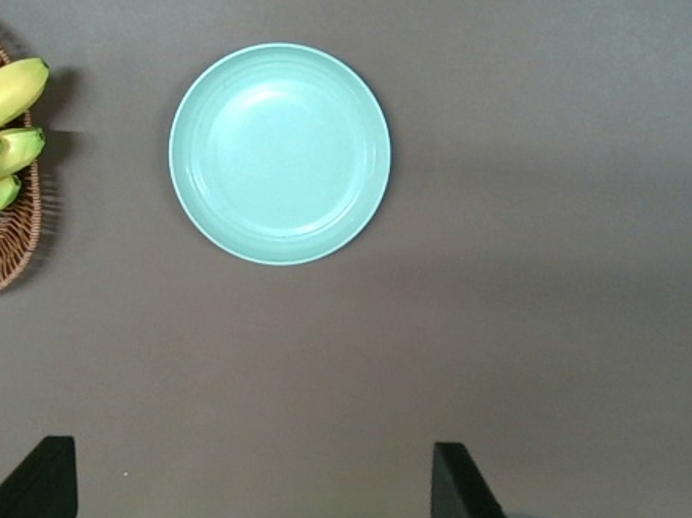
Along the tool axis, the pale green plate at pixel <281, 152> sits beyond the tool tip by 16.1 inches.
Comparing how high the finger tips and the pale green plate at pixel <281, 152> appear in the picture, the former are lower.
